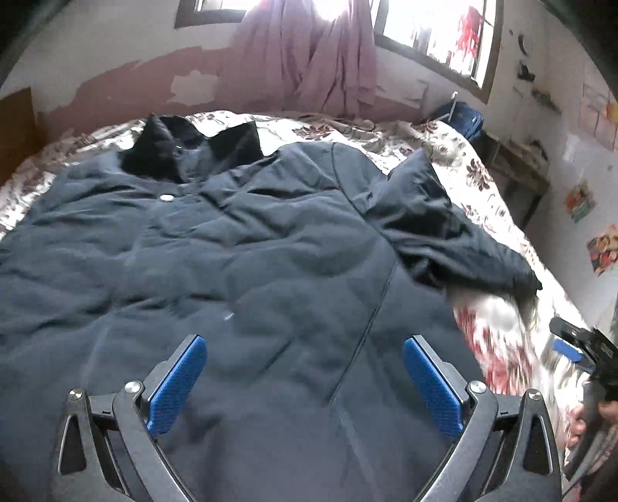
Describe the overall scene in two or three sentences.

A dark jacket is spread out on a bed covered with a pale, floral-patterned sheet. Behind it, a pink curtain hangs at a bright window, and the wall has patches of worn paint. Gripper fingers with blue pads reach in from the bottom of the view, and a hand holding a similar device shows at the right edge.

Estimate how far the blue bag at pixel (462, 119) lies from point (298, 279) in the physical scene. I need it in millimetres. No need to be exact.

1250 mm

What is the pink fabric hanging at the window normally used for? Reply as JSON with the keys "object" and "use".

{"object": "curtain", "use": "covering a window to block light and give privacy"}

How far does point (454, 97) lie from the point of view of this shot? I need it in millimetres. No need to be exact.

893 mm

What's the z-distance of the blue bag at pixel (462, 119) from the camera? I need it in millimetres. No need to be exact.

827 mm

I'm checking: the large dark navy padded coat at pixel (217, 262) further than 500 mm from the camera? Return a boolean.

false

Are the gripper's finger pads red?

No, they are blue.

